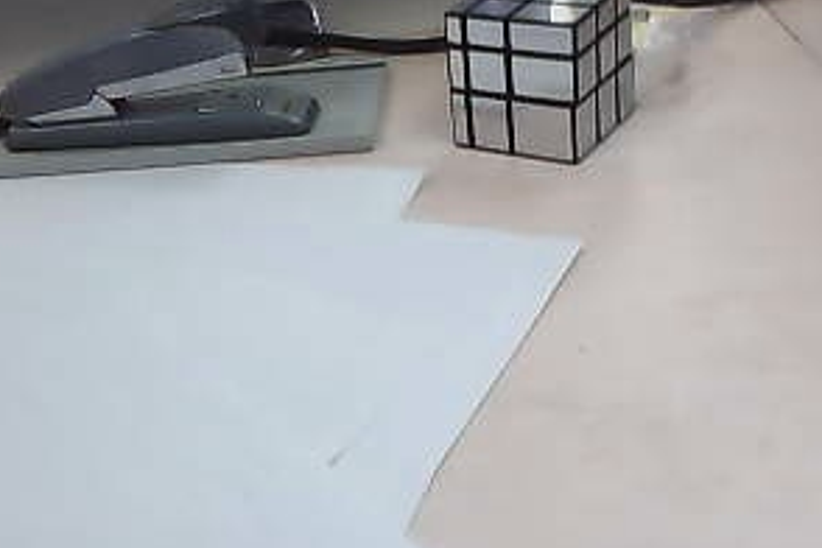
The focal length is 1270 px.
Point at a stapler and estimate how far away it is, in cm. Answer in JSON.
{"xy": [194, 76], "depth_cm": 54.2}
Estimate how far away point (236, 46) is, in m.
0.531
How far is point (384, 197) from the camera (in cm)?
49.7
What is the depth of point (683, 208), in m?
0.468
